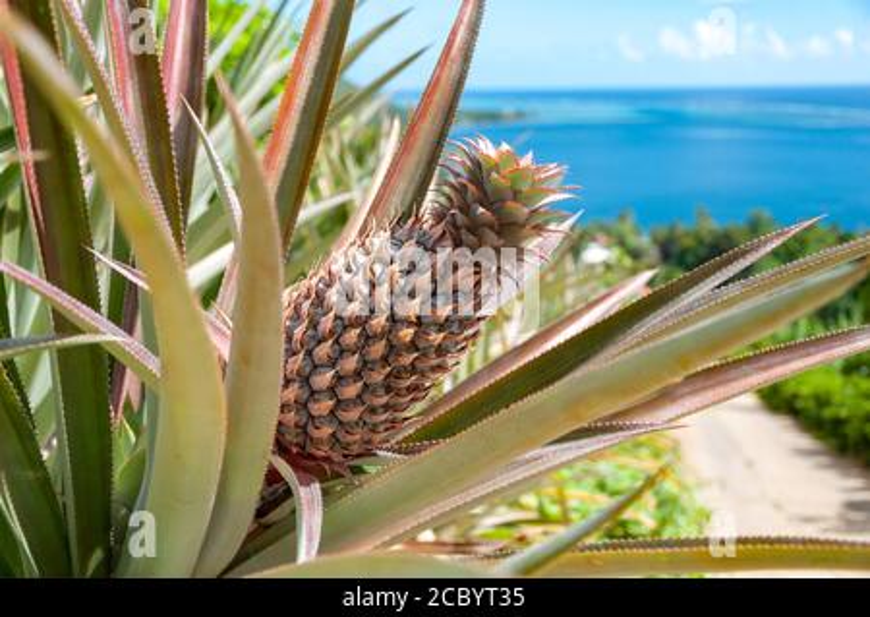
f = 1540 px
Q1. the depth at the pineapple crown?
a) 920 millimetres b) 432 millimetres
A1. a) 920 millimetres

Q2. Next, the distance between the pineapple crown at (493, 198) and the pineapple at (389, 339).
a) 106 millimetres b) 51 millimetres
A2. a) 106 millimetres

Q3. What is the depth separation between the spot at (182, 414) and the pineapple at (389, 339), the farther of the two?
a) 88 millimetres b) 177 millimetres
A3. b) 177 millimetres

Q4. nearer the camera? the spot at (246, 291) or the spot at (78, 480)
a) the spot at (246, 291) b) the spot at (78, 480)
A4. a) the spot at (246, 291)

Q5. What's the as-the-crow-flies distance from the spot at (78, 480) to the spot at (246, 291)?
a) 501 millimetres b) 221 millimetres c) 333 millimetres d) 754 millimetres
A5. b) 221 millimetres

